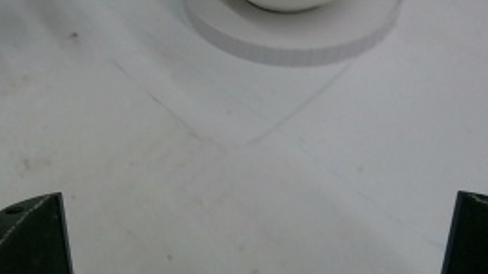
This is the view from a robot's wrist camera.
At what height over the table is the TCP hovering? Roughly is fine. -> 0.09 meters
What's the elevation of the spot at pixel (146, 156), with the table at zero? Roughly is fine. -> 0.00 meters
